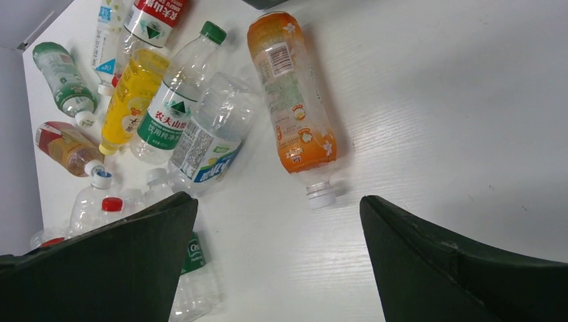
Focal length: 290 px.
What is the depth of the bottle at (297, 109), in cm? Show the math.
Actual span: about 5.7 cm
Edges: (271, 117), (321, 103)
Apparent span = sqrt((321 - 271)^2 + (117 - 103)^2) = 52 px
Distance from the camera = focal length * actual span / apparent span = 290 * 5.7 / 52 = 31.8 cm
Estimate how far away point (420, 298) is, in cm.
8.5
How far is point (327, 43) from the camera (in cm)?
34.6
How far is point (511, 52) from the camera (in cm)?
26.0
